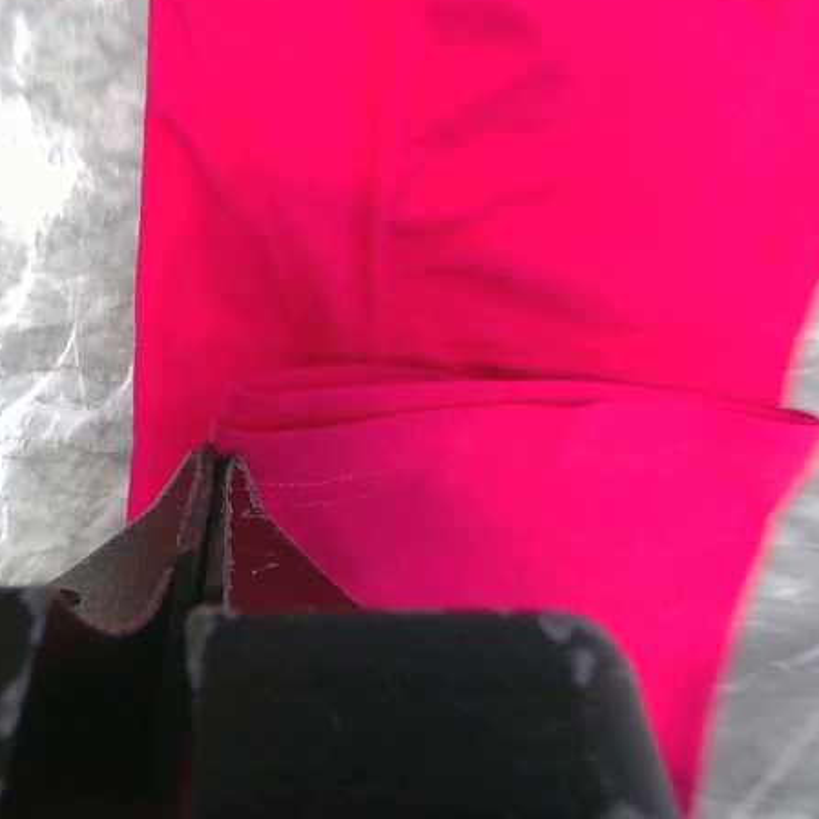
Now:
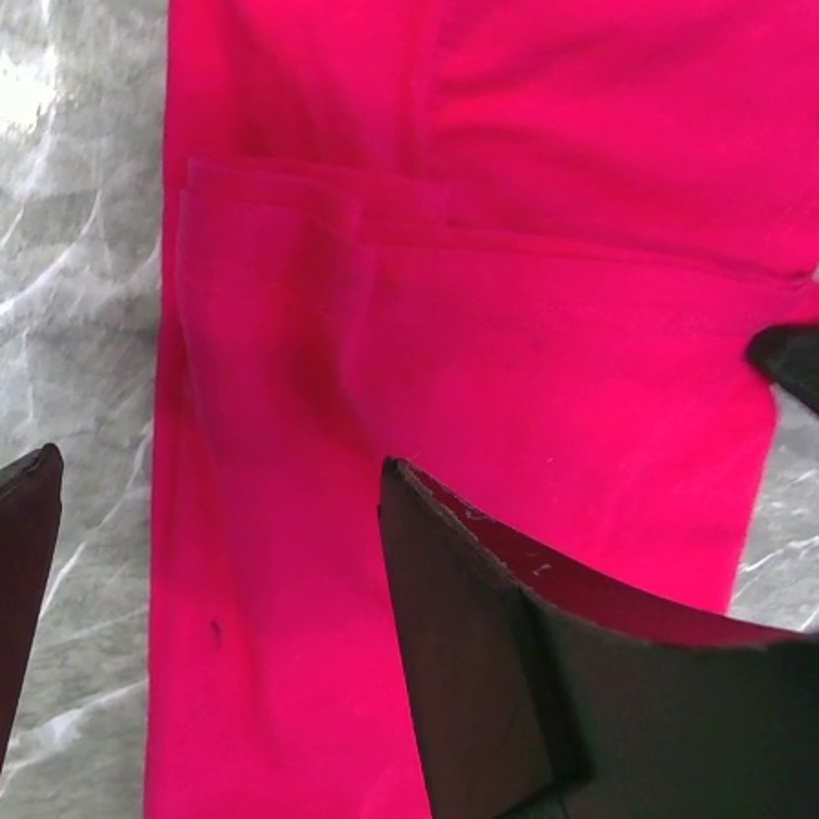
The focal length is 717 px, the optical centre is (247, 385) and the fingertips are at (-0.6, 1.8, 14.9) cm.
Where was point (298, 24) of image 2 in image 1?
[261, 179]
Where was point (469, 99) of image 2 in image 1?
[425, 245]
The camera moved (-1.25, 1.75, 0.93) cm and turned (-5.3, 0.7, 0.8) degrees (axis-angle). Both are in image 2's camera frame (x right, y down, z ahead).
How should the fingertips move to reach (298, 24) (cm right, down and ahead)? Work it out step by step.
Same point in image 1: (261, 179)
Lens distortion: small
With the camera's turn undone = (261, 179) rotated by (5.3, -0.7, -0.8) degrees = (249, 105)
Parallax in y = 105 − 24 = 81 px
Pixels from centre = 105 − 385 = -280 px
Depth = (focal length × move down − pixels from centre × move ahead) ÷ parallax = (717 × 1.75 − (-280) × 0.93) ÷ 81 = (1254.75 − (-260.4)) ÷ 81 = 1515.15 ÷ 81 = 18.7 cm
Right of the camera = (x − centre x) × depth ÷ focal length = (298 − 247) × 18.7 ÷ 717 = 1.3 cm
Down from the camera = (y − centre y) × depth ÷ focal length = (24 − 385) × 18.7 ÷ 717 = -9.4 cm
From the fingertips = (right, down, depth) − fingertips = (1.3, -9.4, 18.7) − (-0.6, 1.8, 14.9) = (1.9, -11.2, 3.8) cm
If I closed now, would that point be between the fingertips? no
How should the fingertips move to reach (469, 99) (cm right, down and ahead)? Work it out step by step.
Same point in image 1: (425, 245)
Lens distortion: small
With the camera's turn undone = (425, 245) rotated by (5.3, -0.7, -0.8) degrees = (417, 173)
Parallax in y = 173 − 99 = 74 px
Pixels from centre = 173 − 385 = -212 px
Depth = (focal length × move down − pixels from centre × move ahead) ÷ parallax = (717 × 1.75 − (-212) × 0.93) ÷ 74 = (1254.75 − (-197.16)) ÷ 74 = 1451.91 ÷ 74 = 19.6 cm
Right of the camera = (x − centre x) × depth ÷ focal length = (469 − 247) × 19.6 ÷ 717 = 6.1 cm
Down from the camera = (y − centre y) × depth ÷ focal length = (99 − 385) × 19.6 ÷ 717 = -7.8 cm
From the fingertips = (right, down, depth) − fingertips = (6.1, -7.8, 19.6) − (-0.6, 1.8, 14.9) = (6.7, -9.6, 4.7) cm
If I closed now, would that point be between the fingertips? no
